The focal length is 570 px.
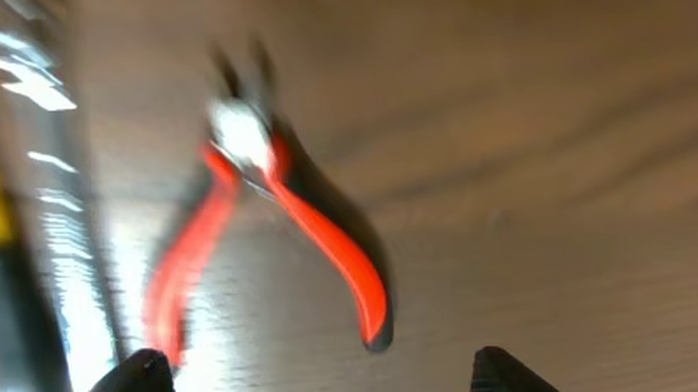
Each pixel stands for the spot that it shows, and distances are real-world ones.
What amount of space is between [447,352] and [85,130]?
0.469ft

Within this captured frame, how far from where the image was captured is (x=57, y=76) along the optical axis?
15.7 cm

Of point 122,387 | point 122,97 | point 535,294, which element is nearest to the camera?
point 122,387

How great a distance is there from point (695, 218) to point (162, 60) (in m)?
0.186

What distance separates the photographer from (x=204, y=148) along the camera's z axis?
170 millimetres

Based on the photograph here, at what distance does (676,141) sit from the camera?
0.194 m

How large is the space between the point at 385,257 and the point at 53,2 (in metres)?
0.126

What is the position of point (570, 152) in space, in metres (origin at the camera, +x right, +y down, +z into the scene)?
(0.071, -0.014, 0.190)

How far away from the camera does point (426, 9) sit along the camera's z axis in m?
0.167

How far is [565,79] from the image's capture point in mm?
181

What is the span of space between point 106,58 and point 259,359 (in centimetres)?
11.1

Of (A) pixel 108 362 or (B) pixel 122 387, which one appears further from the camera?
(A) pixel 108 362

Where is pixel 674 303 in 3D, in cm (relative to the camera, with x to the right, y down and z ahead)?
(11.9, 3.9, 21.7)

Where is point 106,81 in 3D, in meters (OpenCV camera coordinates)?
(-0.070, -0.033, 0.159)

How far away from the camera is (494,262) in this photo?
7.83 inches

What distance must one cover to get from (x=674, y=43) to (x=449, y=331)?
11.8cm

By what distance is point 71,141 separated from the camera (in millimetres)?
163

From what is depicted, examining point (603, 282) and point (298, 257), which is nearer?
point (298, 257)

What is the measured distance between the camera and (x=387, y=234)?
189mm

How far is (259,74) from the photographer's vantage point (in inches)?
6.53

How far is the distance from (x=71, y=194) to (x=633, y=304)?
0.197m

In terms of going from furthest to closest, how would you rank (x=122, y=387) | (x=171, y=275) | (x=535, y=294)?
(x=535, y=294) > (x=171, y=275) > (x=122, y=387)

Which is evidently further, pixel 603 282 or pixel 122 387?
pixel 603 282
